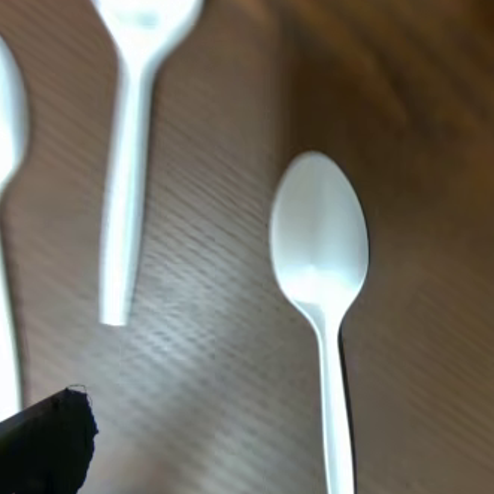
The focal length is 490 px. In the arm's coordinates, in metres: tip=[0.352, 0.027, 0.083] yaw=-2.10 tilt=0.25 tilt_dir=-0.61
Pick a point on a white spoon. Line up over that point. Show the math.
White spoon: pixel (318, 226)
Spot straight below the gripper: (306, 284)
Error right in the picture ≈ 0.005 m
Error up in the picture ≈ 0.024 m
Picture right, in the arm's axes = (cos(yaw), sin(yaw)) = (cos(-2.10), sin(-2.10)) = (-0.505, -0.863)
Picture up, in the arm's axes = (-sin(yaw), cos(yaw)) = (0.863, -0.505)
Move = error right · picture right + error up · picture up = 0.005 · (-0.505, -0.863) + 0.024 · (0.863, -0.505) = (0.018, -0.016) m
Target = tip + move = (0.352, 0.027) + (0.018, -0.016) = (0.370, 0.011) m
Length of the move = √(0.018² + (-0.016)²) = 0.024 m
Lined up before moving (within 0.02 m)? 0.024 ≥ 0.02, so no
